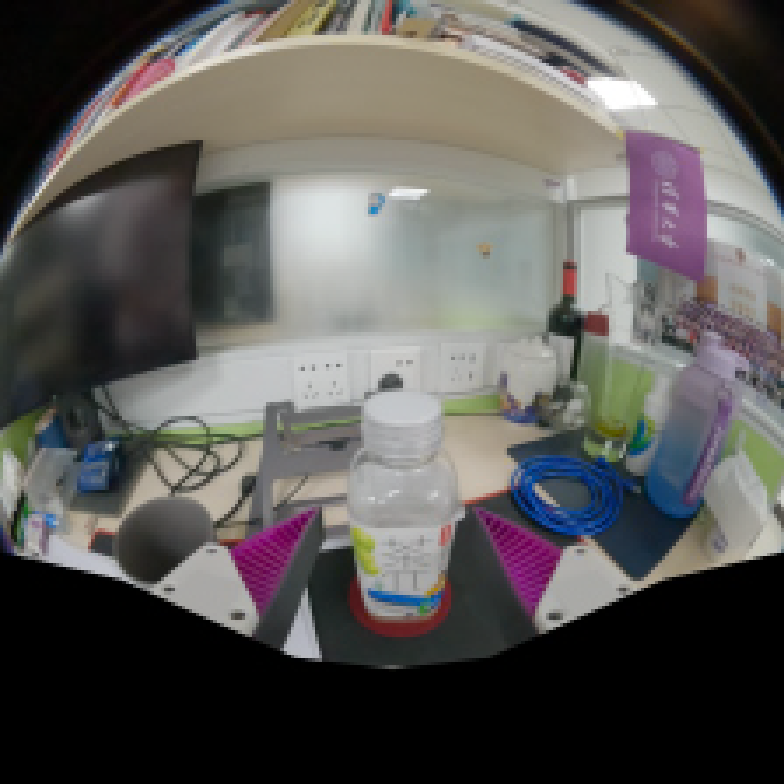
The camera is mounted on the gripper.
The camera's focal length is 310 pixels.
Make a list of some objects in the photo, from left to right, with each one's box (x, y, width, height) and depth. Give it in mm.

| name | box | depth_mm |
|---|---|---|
| gray laptop stand | [248, 402, 112, 134] | 376 |
| clear plastic bottle | [346, 392, 120, 231] | 126 |
| red coaster | [350, 578, 102, 59] | 192 |
| blue coiled cable | [511, 455, 129, 81] | 316 |
| dark wine bottle | [550, 259, 34, 123] | 463 |
| clear plastic bottle | [578, 312, 48, 150] | 364 |

